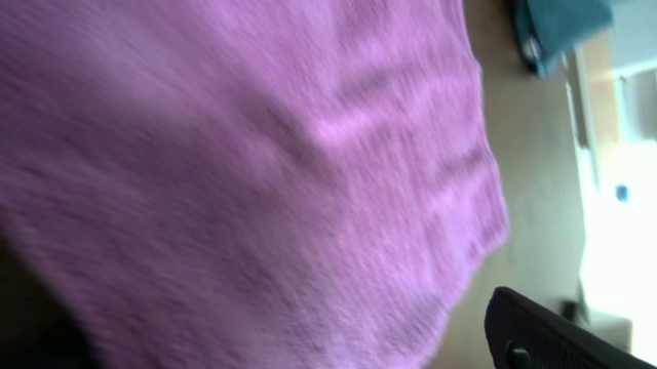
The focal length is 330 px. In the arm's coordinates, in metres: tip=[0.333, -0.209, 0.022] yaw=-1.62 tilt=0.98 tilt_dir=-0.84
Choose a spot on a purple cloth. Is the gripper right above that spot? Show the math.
Purple cloth: pixel (254, 213)
Spot straight below the gripper: (256, 290)
Error right in the picture ≈ -0.002 m
Error up in the picture ≈ 0.027 m
Picture right, in the arm's axes = (cos(yaw), sin(yaw)) = (cos(-1.62), sin(-1.62)) = (-0.049, -0.999)
Picture up, in the arm's axes = (-sin(yaw), cos(yaw)) = (0.999, -0.049)
Move = error right · picture right + error up · picture up = -0.002 · (-0.049, -0.999) + 0.027 · (0.999, -0.049) = (0.027, 0.001) m
Goal = tip + move = (0.333, -0.209) + (0.027, 0.001) = (0.360, -0.208) m
Length of the move = √(0.027² + 0.001²) = 0.027 m
Lined up (within 0.02 m)? 0.027 ≥ 0.02, so no
